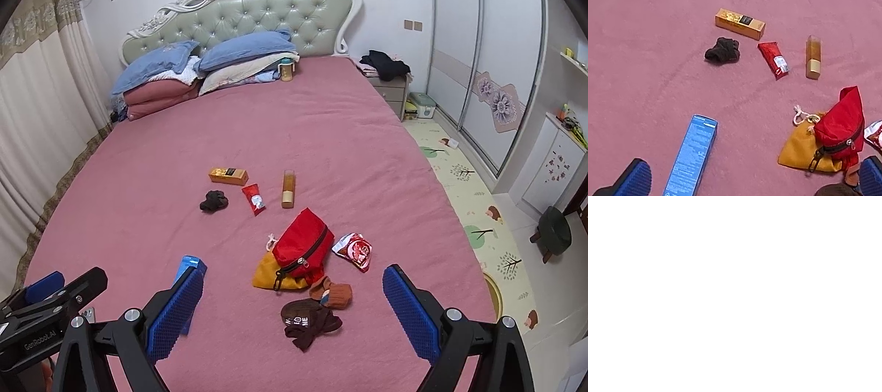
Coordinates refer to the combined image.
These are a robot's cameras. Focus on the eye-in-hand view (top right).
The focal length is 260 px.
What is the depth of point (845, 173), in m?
0.462
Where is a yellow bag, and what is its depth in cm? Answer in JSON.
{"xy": [803, 152], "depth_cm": 45.1}
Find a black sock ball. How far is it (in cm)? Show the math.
Location: (721, 51)
Edges: (705, 51), (739, 51)
Apparent size = 739 - 705 = 34 px
Physical size ≈ 7.6 cm
Depth = focal length × physical size / apparent size = 260 × 7.6 / 34 = 58.1 cm
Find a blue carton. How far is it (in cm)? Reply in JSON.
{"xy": [690, 166], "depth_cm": 39.7}
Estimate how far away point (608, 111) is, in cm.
48.2
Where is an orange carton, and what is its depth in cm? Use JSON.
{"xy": [740, 24], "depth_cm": 62.9}
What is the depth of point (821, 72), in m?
0.609
